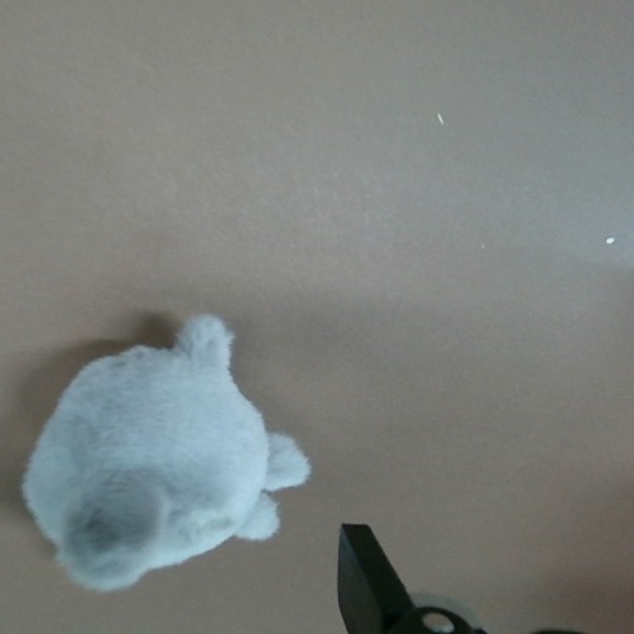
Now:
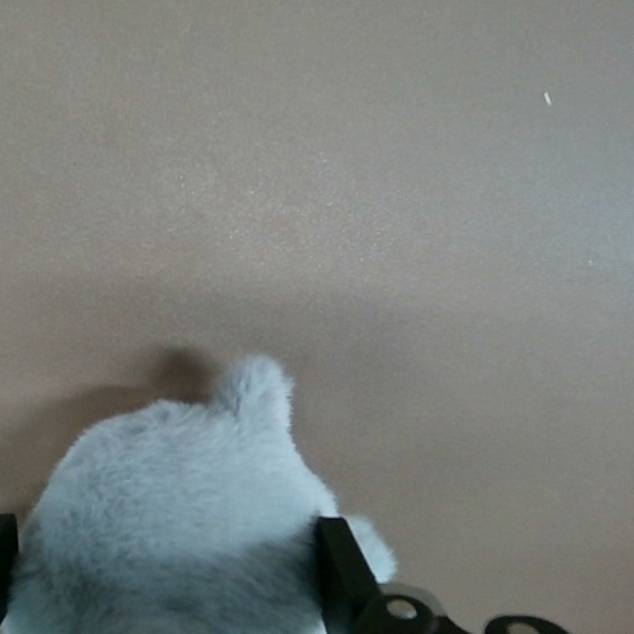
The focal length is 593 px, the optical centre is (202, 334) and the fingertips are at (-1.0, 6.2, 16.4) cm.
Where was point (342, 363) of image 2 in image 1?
[278, 324]
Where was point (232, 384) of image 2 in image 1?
[187, 335]
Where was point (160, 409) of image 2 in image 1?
[137, 351]
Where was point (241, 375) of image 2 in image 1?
[194, 329]
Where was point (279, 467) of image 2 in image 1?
[218, 389]
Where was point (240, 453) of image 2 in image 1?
[189, 379]
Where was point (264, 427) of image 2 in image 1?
[208, 363]
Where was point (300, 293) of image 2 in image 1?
[244, 271]
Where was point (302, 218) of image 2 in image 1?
[243, 215]
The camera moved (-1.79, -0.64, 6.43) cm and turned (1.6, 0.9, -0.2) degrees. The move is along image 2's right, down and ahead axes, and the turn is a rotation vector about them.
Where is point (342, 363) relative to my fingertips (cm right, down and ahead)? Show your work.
Match in image 1: (278, 324)
Lens distortion: small
Corrected for the turn = (278, 324) rotated by (-1.6, -0.9, 0.2) degrees = (269, 341)
Parallax in x = 269 - 342 = -73 px
Pixels from centre = 269 - 202 = 67 px
Depth = (focal length * move right - pixels from centre * move ahead) / parallax = (593 * (-1.79) - 67 * 6.43) / (-73) = (-1061.47 - 430.81) / (-73) = -1492.28 / (-73) = 20.4 cm
Right of the camera = (x - centre x) * depth / focal length = (342 - 202) * 20.4 / 593 = 4.8 cm
Down from the camera = (y - centre y) * depth / focal length = (363 - 334) * 20.4 / 593 = 1.0 cm
Offset = (right, down, depth) - fingertips = (4.8, 1.0, 20.4) - (-1.0, 6.2, 16.4) = (5.8, -5.2, 4.0) cm
Between the fingers? no
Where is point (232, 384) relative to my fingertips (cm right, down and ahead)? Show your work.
Match in image 1: (187, 335)
Lens distortion: small
Corrected for the turn = (187, 335) rotated by (-1.6, -0.9, 0.2) degrees = (178, 352)
Parallax in x = 178 - 232 = -54 px
Pixels from centre = 178 - 202 = -24 px
Depth = (focal length * move right - pixels from centre * move ahead) / parallax = (593 * (-1.79) - (-24) * 6.43) / (-54) = (-1061.47 - (-154.32)) / (-54) = -907.15 / (-54) = 16.8 cm
Right of the camera = (x - centre x) * depth / focal length = (232 - 202) * 16.8 / 593 = 0.8 cm
Down from the camera = (y - centre y) * depth / focal length = (384 - 334) * 16.8 / 593 = 1.4 cm
Offset = (right, down, depth) - fingertips = (0.8, 1.4, 16.8) - (-1.0, 6.2, 16.4) = (1.8, -4.8, 0.4) cm
Between the fingers? no
